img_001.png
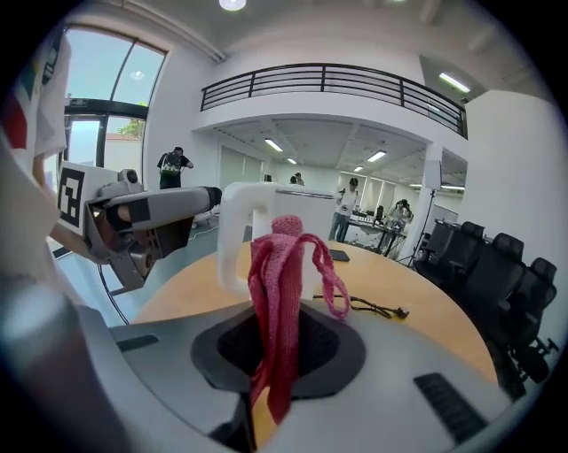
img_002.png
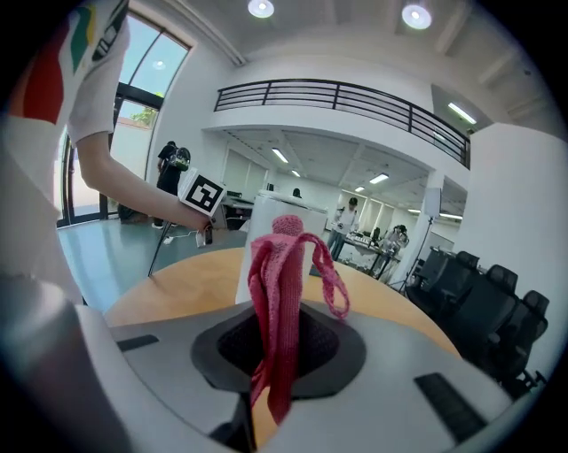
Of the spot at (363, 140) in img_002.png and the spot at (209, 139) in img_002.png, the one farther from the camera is the spot at (209, 139) in img_002.png.
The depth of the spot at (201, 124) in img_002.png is 2.6 m.
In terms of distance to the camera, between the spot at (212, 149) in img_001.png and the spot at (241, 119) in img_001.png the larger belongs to the spot at (212, 149) in img_001.png.
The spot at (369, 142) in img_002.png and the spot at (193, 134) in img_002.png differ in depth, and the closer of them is the spot at (369, 142) in img_002.png.
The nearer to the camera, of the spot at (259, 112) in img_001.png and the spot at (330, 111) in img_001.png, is the spot at (330, 111) in img_001.png.
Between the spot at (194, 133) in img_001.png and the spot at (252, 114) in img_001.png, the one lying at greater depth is the spot at (194, 133) in img_001.png.
